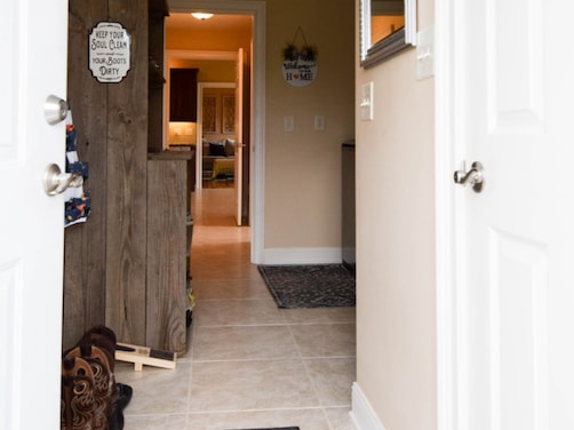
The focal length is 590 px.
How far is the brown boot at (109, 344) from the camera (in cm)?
216.4
